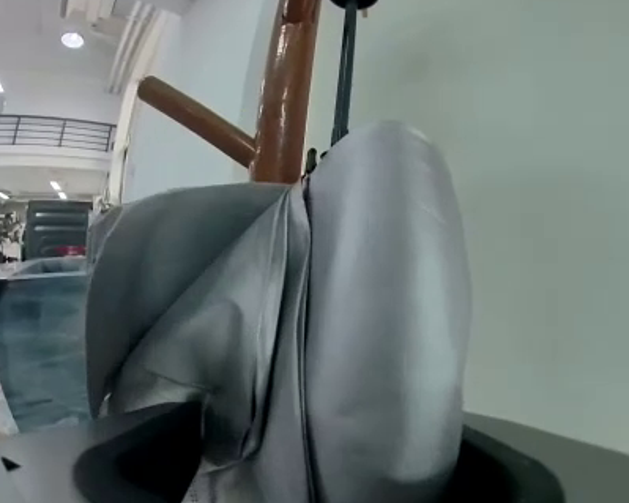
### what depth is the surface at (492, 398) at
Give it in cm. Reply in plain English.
That's 34.2 cm.

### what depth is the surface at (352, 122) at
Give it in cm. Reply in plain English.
That's 59.2 cm.

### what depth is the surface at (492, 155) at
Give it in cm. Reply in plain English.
That's 38.7 cm.

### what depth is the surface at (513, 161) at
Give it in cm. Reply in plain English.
That's 36.2 cm.

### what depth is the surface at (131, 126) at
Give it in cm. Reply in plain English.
That's 451.7 cm.

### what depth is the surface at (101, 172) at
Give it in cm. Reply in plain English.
That's 480.5 cm.

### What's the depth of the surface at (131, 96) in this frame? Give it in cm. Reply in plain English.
455.7 cm, roughly.

